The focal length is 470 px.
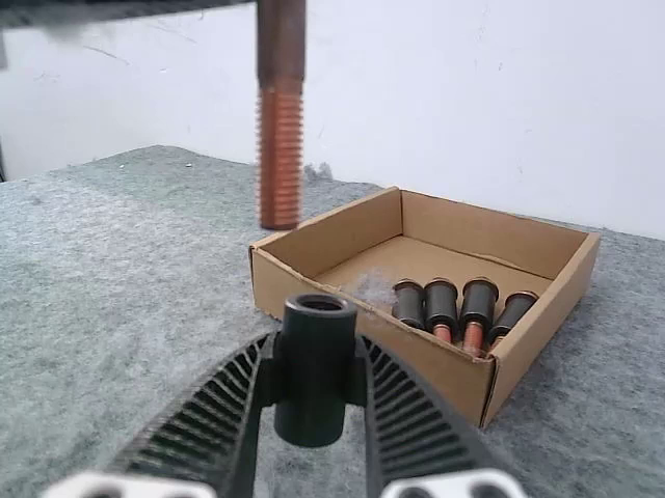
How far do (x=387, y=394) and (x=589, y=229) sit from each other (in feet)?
1.132

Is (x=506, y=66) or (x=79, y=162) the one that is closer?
(x=506, y=66)

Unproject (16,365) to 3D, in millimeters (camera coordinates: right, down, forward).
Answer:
(-164, 59, 235)

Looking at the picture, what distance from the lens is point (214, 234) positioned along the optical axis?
38.1 cm

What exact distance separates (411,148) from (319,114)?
0.111m

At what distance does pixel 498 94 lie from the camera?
1.290 feet

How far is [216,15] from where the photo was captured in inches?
20.59

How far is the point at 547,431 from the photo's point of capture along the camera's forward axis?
19.5 cm

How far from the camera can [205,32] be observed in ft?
1.778

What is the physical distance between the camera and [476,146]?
41.9cm

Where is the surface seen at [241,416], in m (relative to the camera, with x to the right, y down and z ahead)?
(-0.020, 0.032, 0.091)

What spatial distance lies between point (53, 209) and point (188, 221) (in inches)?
5.45

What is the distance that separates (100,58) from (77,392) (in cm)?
60.0

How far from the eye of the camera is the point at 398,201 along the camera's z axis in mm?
357

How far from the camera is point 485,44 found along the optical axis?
15.12 inches

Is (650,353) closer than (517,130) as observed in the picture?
Yes

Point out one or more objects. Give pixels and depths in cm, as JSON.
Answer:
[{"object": "black sleeve", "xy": [313, 398], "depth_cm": 11.6}]

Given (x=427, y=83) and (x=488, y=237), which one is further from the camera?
(x=427, y=83)
